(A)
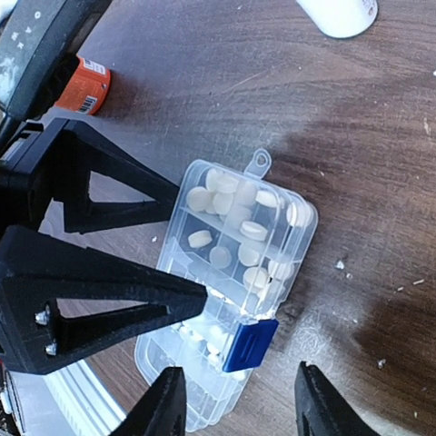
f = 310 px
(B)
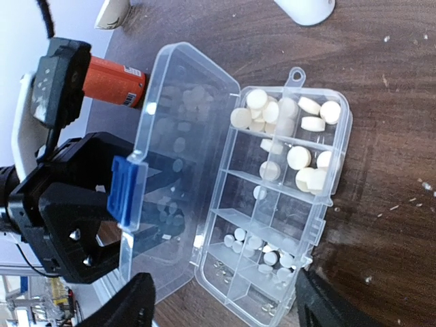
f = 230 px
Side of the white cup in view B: right.
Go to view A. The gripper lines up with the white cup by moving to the right.
